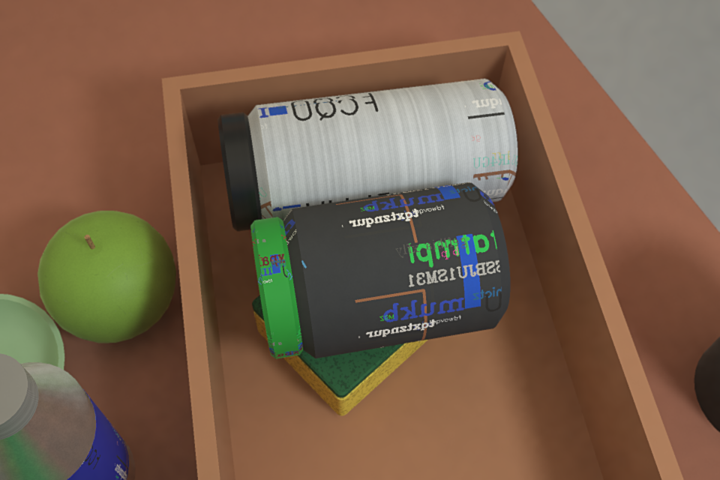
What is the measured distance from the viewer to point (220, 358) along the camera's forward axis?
44.8 cm

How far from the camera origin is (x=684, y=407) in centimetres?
45.1

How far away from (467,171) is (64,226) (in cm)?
20.7

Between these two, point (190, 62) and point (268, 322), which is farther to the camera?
point (190, 62)

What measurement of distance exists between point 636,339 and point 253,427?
21.4 cm

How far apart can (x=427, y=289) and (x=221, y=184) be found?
18.7 cm

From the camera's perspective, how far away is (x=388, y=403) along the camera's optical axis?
0.45 m

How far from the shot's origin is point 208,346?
0.39 m

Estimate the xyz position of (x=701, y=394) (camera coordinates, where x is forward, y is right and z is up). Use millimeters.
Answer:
(448, 179, -81)

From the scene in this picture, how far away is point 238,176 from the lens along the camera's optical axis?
40.4 centimetres

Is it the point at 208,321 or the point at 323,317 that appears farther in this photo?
the point at 208,321

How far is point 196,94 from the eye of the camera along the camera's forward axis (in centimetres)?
46.3

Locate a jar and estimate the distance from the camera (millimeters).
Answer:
[366, 148], 410 millimeters

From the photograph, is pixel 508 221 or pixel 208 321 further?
pixel 508 221

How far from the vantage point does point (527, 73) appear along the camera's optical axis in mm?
465

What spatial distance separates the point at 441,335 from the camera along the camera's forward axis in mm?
397

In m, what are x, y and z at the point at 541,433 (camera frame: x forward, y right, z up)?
(0.441, 0.093, -0.100)

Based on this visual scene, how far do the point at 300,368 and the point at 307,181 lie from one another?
101 millimetres
